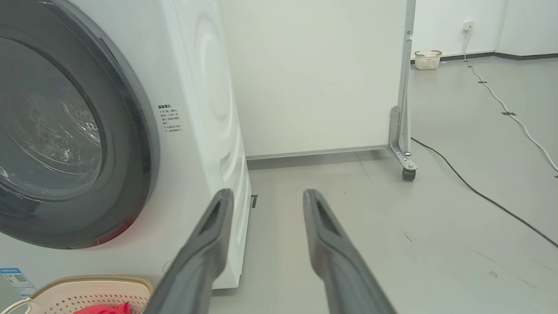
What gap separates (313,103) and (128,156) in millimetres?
793

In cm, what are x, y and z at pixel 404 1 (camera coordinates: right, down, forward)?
(38.3, -47.6, 93.0)

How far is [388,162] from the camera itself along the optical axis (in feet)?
3.929

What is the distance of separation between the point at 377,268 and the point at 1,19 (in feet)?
2.772

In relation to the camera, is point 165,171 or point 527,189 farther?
point 527,189

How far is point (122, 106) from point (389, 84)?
3.089 feet

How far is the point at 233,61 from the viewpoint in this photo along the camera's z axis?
1.019 m

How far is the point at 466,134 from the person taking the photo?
135.1 cm

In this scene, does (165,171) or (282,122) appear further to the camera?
(282,122)

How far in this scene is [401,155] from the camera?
1.126m

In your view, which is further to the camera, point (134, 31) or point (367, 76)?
point (367, 76)

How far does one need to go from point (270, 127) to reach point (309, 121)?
0.157 m

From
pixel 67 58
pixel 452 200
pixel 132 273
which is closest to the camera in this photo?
pixel 67 58

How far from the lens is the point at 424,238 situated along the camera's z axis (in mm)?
760

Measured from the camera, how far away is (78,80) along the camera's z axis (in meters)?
0.387

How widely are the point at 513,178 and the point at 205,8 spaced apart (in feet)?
3.631

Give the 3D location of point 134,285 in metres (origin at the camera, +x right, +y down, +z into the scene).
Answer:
(-0.305, 0.268, 0.516)

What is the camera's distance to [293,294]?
0.624m

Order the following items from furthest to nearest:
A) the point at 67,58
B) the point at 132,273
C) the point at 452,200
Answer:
the point at 452,200, the point at 132,273, the point at 67,58

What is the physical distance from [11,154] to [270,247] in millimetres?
642

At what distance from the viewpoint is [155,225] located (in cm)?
53.0

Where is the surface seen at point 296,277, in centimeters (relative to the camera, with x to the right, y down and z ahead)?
(4.3, 30.9, 67.3)

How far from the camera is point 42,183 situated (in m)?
0.492
